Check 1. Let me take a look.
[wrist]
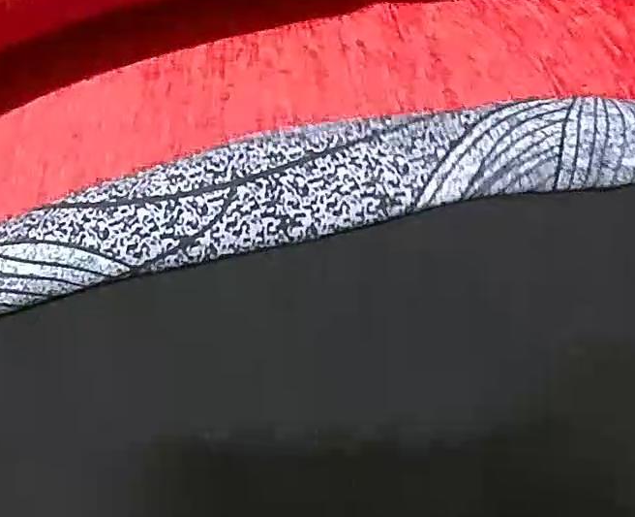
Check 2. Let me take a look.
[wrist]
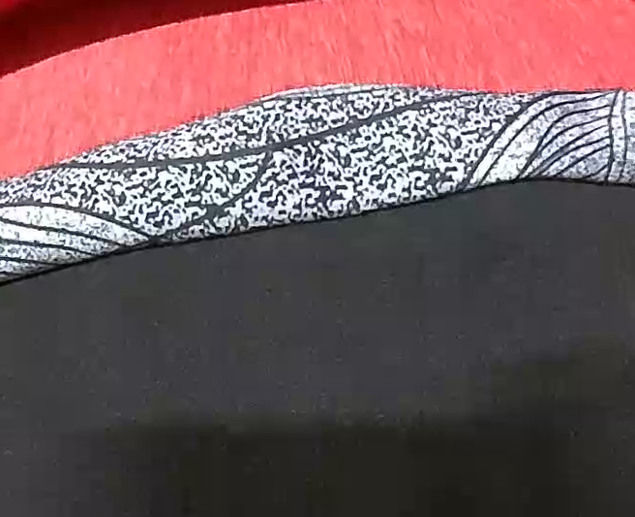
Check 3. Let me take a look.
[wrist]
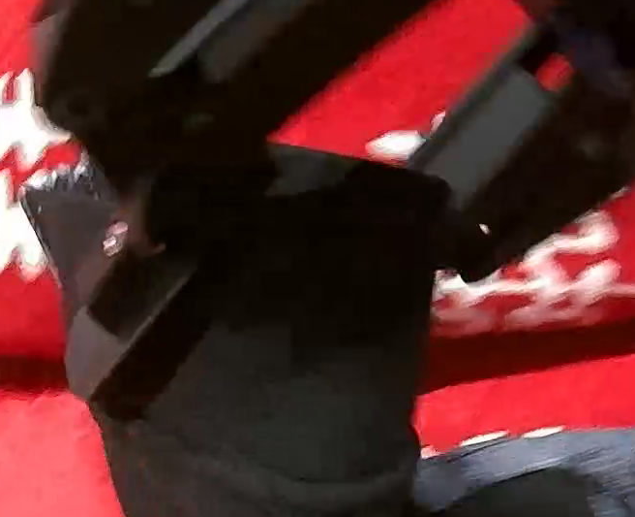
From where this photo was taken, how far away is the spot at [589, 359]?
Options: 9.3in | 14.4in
14.4in

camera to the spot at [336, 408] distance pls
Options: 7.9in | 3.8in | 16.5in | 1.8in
3.8in

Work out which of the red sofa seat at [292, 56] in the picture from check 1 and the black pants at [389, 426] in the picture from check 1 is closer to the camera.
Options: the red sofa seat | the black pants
the black pants

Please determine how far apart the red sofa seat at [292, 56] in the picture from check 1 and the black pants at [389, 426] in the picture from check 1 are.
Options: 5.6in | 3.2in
5.6in

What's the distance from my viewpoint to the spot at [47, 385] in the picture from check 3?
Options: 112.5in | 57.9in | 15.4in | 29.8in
15.4in

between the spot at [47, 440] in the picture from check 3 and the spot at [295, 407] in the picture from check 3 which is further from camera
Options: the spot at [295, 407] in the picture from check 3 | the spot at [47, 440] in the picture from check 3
the spot at [47, 440] in the picture from check 3

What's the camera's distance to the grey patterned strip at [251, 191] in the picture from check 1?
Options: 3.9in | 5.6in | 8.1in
5.6in

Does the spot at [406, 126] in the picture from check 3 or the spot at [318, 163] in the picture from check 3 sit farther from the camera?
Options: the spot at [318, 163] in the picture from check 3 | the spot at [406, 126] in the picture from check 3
the spot at [406, 126] in the picture from check 3

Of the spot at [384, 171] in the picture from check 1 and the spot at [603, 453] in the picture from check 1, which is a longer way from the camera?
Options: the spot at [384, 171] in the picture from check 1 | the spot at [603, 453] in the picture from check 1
the spot at [384, 171] in the picture from check 1

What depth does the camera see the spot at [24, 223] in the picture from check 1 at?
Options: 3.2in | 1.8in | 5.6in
5.6in

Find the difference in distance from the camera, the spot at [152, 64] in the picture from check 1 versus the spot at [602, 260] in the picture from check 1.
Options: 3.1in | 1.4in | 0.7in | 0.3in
3.1in

